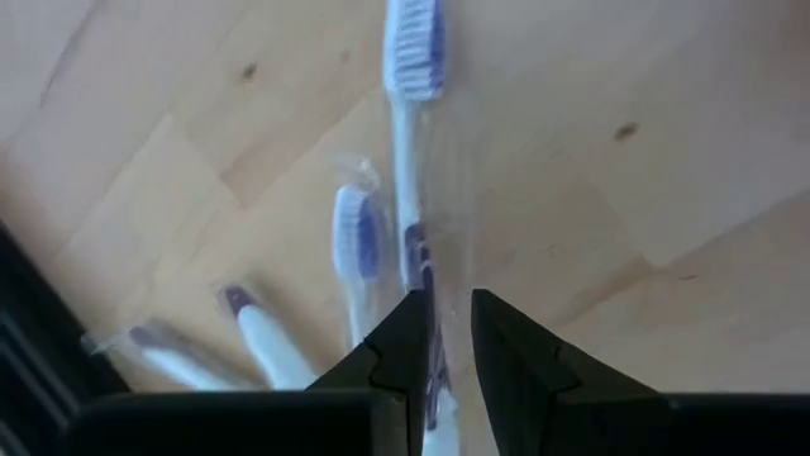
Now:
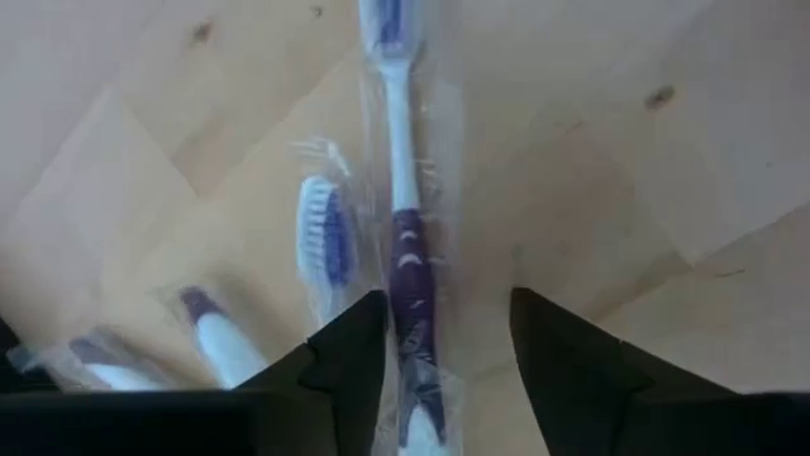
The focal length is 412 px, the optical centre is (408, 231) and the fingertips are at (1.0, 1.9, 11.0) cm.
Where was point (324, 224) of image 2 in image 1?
[358, 226]
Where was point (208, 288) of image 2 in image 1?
[245, 286]
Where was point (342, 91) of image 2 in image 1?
[365, 122]
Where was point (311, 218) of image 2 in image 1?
[346, 220]
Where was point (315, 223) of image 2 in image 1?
[350, 225]
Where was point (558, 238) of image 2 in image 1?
[547, 244]
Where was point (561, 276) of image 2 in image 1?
[549, 275]
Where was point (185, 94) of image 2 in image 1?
[233, 121]
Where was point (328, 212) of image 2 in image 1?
[361, 215]
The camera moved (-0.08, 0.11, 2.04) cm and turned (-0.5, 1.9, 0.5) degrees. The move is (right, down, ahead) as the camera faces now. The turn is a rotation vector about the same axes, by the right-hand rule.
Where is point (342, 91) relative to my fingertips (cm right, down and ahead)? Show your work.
Same point in image 1: (365, 122)
Lens distortion: small
Corrected for the turn = (365, 122) rotated by (0.5, -1.9, -0.5) degrees = (350, 118)
Disparity in y = 118 − 91 = 27 px
Pixels from centre = 118 − 231 = -113 px
Depth = (focal length × move down − pixels from centre × move ahead) ÷ disparity = (412 × 0.11 − (-113) × 2.04) ÷ 27 = (45.32 − (-230.52)) ÷ 27 = 275.84 ÷ 27 = 10.2 cm
Right of the camera = (x − centre x) × depth ÷ focal length = (342 − 408) × 10.2 ÷ 412 = -1.6 cm
Down from the camera = (y − centre y) × depth ÷ focal length = (91 − 231) × 10.2 ÷ 412 = -3.5 cm
From the fingertips = (right, down, depth) − fingertips = (-1.6, -3.5, 10.2) − (1.0, 1.9, 11.0) = (-2.6, -5.4, -0.8) cm
Is that point where the fingertips would close? no
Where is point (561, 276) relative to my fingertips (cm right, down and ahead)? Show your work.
Same point in image 1: (549, 275)
Lens distortion: small
Corrected for the turn = (549, 275) rotated by (0.5, -1.9, -0.5) degrees = (534, 270)
Disparity in x = 534 − 561 = -27 px
Pixels from centre = 534 − 408 = 126 px
Depth = (focal length × move right − pixels from centre × move ahead) ÷ disparity = (412 × (-0.08) − 126 × 2.04) ÷ (-27) = (-32.96 − 257.04) ÷ (-27) = -290 ÷ (-27) = 10.7 cm
Right of the camera = (x − centre x) × depth ÷ focal length = (561 − 408) × 10.7 ÷ 412 = 4.0 cm
Down from the camera = (y − centre y) × depth ÷ focal length = (276 − 231) × 10.7 ÷ 412 = 1.2 cm
From the fingertips = (right, down, depth) − fingertips = (4.0, 1.2, 10.7) − (1.0, 1.9, 11.0) = (3.0, -0.7, -0.3) cm
Is that point where the fingertips would close? maybe
